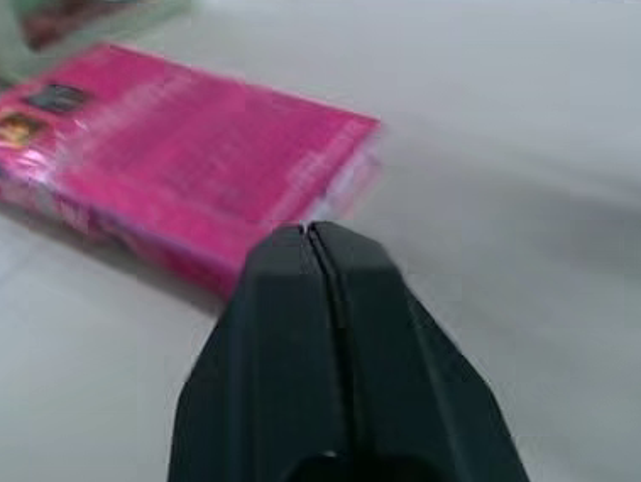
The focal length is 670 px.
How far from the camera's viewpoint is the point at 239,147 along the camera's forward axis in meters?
0.366

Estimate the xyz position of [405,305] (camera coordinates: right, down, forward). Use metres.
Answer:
(0.009, 0.007, 0.075)

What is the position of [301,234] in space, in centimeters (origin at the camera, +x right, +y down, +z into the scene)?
(-0.3, -0.1, 9.2)

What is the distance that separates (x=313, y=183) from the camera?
13.87 inches

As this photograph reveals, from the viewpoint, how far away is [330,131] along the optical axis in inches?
15.19

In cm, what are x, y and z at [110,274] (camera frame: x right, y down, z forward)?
(-10.5, 1.7, 32.5)

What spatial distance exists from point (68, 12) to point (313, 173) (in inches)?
10.61

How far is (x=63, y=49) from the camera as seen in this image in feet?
1.614

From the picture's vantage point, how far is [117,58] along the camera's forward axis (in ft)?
1.443

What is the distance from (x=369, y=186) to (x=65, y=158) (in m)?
0.172

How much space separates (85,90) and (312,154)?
158mm

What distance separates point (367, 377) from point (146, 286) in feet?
0.887

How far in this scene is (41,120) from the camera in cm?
38.2

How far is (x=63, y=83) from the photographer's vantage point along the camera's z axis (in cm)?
41.4

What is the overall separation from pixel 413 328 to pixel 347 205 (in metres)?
0.301

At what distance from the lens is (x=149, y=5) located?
1.800ft

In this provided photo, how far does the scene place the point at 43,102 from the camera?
39.6cm
